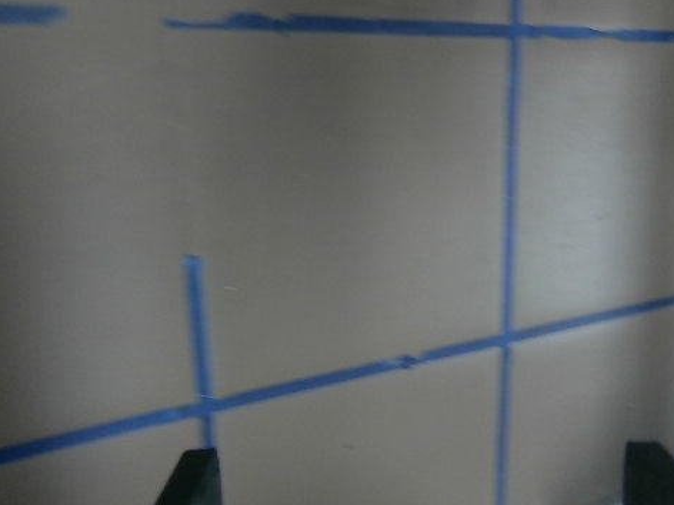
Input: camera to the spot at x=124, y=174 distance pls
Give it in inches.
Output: approx. 15 in
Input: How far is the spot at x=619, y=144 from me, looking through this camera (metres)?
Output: approx. 0.54 m
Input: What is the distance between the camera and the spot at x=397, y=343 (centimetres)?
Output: approx. 49 cm
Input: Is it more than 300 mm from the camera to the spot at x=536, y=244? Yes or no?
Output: yes
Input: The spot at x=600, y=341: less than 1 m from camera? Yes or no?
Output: yes
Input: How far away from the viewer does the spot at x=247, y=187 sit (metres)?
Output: approx. 0.41 m
